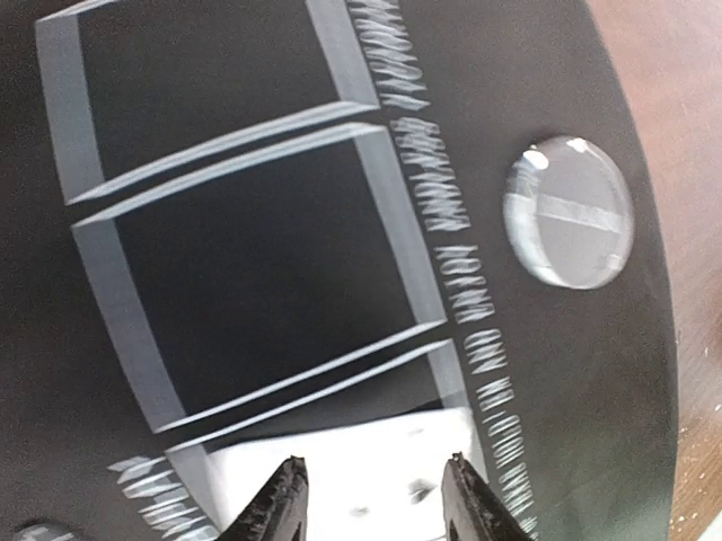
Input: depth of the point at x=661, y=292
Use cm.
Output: About 15.6 cm from the camera.
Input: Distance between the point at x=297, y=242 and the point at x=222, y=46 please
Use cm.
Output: Roughly 7.1 cm in a straight line.
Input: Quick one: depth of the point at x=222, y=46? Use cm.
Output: Roughly 10.2 cm from the viewpoint.
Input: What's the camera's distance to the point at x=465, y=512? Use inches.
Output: 2.6 in.
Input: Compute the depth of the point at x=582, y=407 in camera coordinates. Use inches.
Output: 5.9 in or so.
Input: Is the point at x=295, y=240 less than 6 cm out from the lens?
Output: no
